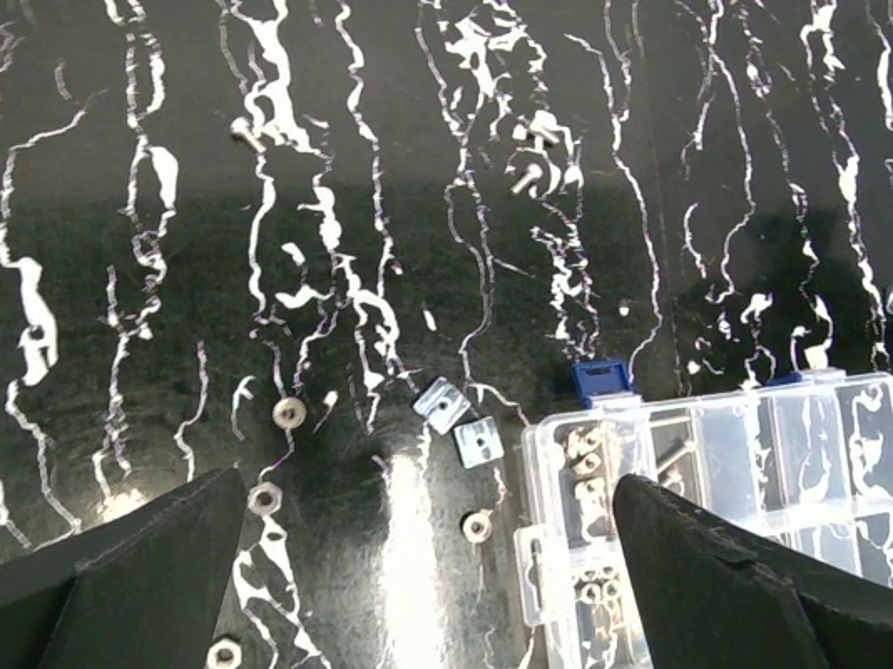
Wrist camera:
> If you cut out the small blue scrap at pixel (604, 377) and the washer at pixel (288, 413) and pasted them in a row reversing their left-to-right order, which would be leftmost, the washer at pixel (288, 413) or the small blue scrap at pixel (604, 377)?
the small blue scrap
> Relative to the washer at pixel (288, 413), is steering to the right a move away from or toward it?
away from
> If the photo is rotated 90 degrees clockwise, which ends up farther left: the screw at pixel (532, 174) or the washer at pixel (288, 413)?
the washer
